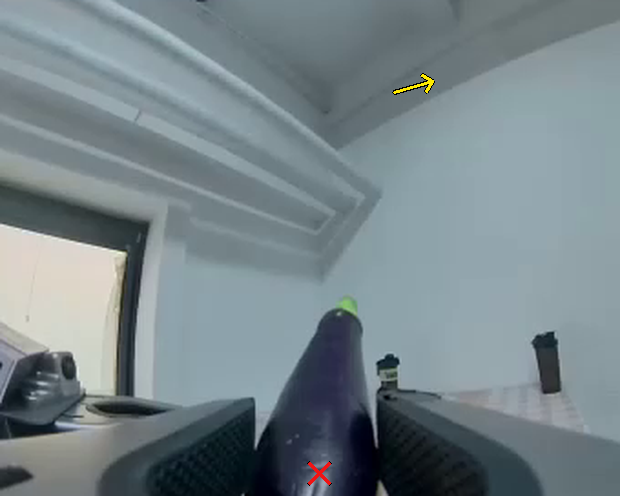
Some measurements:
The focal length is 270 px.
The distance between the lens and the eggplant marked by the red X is 8.0 centimetres.
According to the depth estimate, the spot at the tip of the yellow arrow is 178.3 centimetres from the camera.
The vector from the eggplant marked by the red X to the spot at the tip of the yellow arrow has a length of 234.3 centimetres.
